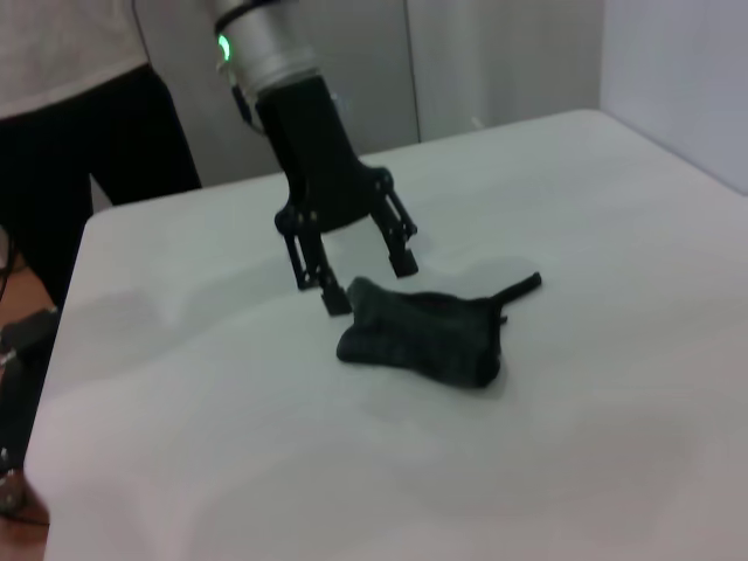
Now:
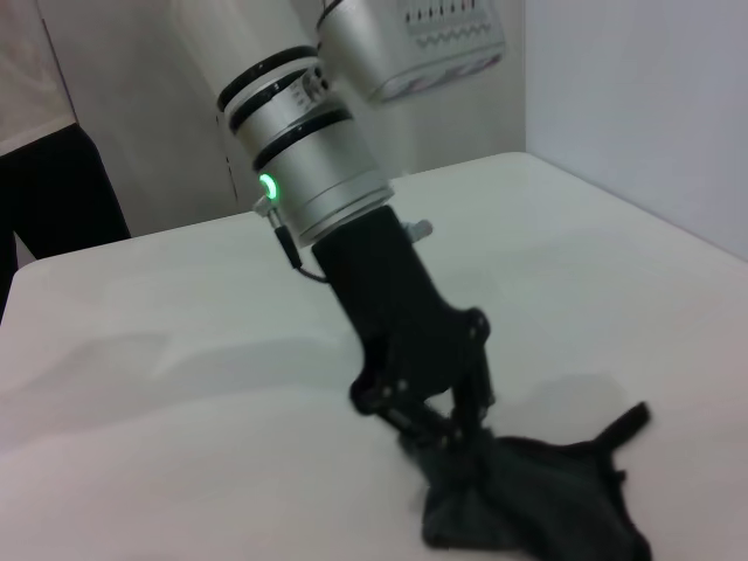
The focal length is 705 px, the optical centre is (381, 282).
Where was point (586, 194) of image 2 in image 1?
[658, 161]
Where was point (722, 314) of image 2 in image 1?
out of view
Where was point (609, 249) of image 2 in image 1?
[678, 223]
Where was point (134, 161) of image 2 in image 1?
[203, 103]
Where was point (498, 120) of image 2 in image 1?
[572, 72]
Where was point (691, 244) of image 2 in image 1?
out of view
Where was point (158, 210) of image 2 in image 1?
[225, 153]
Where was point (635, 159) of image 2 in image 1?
[713, 127]
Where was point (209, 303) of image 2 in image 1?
[269, 262]
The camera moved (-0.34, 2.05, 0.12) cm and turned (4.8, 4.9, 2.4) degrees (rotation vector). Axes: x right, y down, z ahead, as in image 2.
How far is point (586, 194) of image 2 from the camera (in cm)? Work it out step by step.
In image 1: (658, 161)
Lens distortion: small
Without the rotation = (658, 161) rotated by (-4.8, -4.9, -2.4) degrees = (584, 214)
Disparity in y = 214 - 194 = 20 px
Pixels from centre = 214 - 282 = -68 px
Depth = (focal length * move down - pixels from centre * move ahead) / disparity = (705 * 2.05 - (-68) * 0.12) / 20 = (1445.25 - (-8.16)) / 20 = 1453.41 / 20 = 72.7 cm
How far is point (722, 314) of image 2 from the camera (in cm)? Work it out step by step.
In image 1: out of view, so can't triangulate
Estimated depth: about 51.9 cm
